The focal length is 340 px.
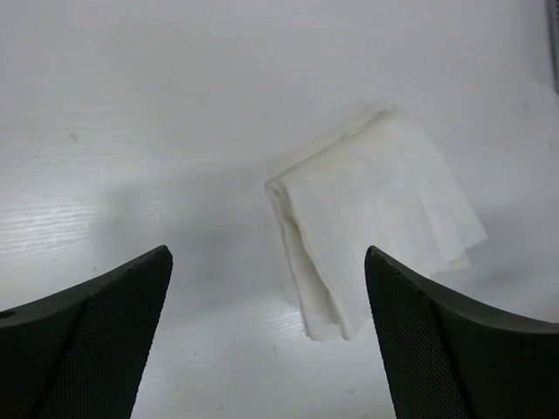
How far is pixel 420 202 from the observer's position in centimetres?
38.5

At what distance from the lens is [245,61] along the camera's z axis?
1.167 ft

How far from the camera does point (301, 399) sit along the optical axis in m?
0.381

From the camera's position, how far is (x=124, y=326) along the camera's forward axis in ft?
0.342

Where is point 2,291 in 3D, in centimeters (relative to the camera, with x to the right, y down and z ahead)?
(-22.0, 6.3, 27.0)

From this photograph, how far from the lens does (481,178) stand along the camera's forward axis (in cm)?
50.9

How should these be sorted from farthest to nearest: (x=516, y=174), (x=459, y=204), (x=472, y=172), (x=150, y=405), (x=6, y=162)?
(x=516, y=174) > (x=472, y=172) > (x=459, y=204) > (x=150, y=405) > (x=6, y=162)

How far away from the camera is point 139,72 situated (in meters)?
0.312

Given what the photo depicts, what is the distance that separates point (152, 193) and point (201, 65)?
0.444 ft

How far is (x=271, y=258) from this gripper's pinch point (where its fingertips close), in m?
0.219

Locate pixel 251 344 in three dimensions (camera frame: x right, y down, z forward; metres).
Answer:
(-0.029, 0.137, 0.357)

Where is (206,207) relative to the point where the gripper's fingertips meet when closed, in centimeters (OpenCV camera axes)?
(-6.6, -2.2, 18.8)

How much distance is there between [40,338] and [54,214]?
259mm

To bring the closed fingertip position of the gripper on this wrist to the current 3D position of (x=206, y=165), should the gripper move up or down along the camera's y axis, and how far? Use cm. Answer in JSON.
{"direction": "up", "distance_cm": 6.3}

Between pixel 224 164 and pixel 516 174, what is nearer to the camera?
pixel 224 164

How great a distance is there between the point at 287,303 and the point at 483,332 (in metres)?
0.323

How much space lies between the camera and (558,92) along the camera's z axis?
1.944 ft

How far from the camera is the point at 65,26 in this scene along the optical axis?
0.289 m

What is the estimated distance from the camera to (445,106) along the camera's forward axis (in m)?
0.477

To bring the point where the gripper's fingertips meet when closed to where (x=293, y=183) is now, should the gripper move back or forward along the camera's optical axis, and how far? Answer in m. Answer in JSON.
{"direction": "forward", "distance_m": 0.180}

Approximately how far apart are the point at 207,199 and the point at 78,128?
127 millimetres

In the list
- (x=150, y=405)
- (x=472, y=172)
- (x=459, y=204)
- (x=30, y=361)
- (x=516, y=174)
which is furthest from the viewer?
(x=516, y=174)

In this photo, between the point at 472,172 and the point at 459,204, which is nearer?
the point at 459,204

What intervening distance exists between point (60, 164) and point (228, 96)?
0.542ft

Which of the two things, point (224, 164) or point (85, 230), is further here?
point (224, 164)

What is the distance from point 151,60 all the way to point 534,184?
60.6 centimetres

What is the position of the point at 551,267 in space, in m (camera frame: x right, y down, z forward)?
(0.467, 0.094, 0.583)
